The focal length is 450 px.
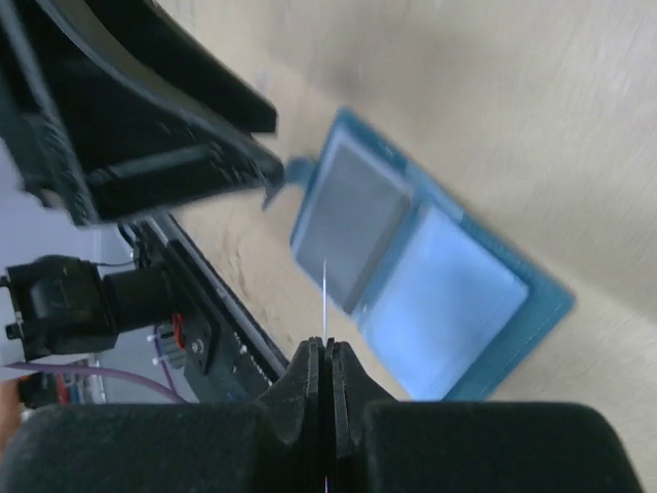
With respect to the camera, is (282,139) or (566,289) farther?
(282,139)

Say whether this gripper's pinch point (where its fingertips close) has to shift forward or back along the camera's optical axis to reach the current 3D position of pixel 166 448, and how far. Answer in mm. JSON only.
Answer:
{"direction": "back", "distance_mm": 115}

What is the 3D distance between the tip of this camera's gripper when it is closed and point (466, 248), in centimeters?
8.6

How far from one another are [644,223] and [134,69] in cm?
18.4

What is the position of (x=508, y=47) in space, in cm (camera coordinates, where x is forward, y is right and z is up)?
(17.8, 7.2, 8.0)

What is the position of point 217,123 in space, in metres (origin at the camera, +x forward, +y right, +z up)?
(0.177, -0.044, 0.048)

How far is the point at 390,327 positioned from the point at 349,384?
14.4 cm

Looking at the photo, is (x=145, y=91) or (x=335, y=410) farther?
(x=145, y=91)

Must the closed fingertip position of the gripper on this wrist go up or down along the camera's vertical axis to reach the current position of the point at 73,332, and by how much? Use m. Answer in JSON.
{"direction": "down", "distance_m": 0.037}

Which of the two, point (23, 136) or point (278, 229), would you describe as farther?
point (278, 229)

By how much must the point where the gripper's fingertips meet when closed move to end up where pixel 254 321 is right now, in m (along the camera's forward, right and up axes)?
(0.236, -0.063, -0.027)

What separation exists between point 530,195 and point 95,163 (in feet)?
0.561

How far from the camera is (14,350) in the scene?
364mm

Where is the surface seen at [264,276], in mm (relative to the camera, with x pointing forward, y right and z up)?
(349, -50, -24)

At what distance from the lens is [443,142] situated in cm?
20.7

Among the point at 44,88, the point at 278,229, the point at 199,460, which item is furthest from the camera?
the point at 278,229

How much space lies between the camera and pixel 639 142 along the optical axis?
0.149m

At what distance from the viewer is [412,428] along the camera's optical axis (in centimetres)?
3.2

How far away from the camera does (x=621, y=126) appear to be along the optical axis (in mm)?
152

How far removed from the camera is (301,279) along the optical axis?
312mm

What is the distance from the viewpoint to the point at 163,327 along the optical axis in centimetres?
53.1

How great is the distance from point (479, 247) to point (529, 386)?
0.066 m

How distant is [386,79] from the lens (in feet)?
0.746

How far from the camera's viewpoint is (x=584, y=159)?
0.163 m

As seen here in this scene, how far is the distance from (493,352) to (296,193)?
0.163 meters

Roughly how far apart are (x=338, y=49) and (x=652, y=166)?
168mm

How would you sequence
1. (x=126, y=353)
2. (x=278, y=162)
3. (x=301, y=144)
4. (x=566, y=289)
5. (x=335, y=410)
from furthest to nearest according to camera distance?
1. (x=126, y=353)
2. (x=301, y=144)
3. (x=278, y=162)
4. (x=566, y=289)
5. (x=335, y=410)
